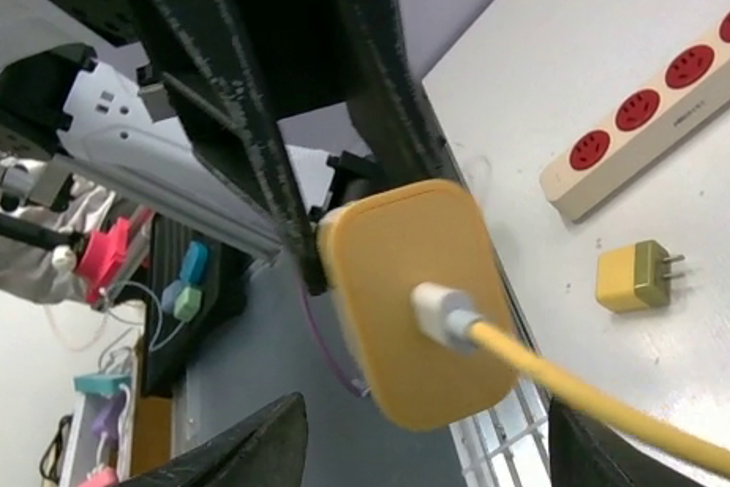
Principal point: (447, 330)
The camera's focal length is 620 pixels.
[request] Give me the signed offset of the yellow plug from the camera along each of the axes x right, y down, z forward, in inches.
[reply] (5.0, -1.5, 16.8)
